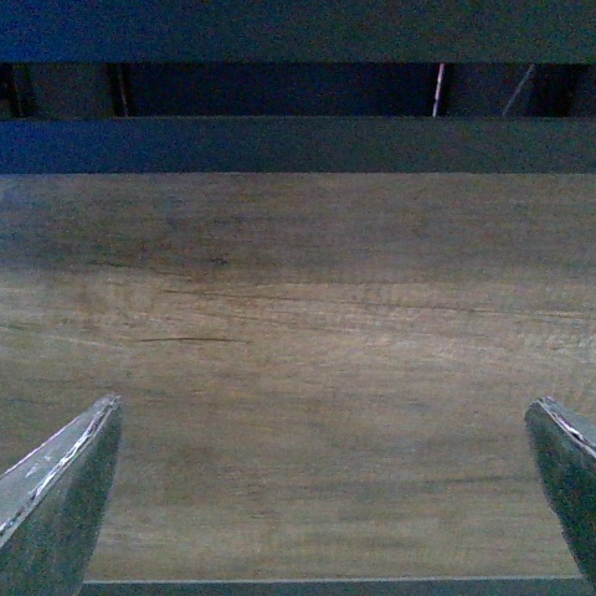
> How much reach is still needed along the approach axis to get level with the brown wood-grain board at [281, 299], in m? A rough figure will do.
About 0.19 m.
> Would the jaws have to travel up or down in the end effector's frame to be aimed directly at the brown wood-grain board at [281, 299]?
Down.
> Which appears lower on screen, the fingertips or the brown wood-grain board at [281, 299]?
The fingertips.
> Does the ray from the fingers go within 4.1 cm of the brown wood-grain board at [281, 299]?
No.
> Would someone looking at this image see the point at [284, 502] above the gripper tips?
No.
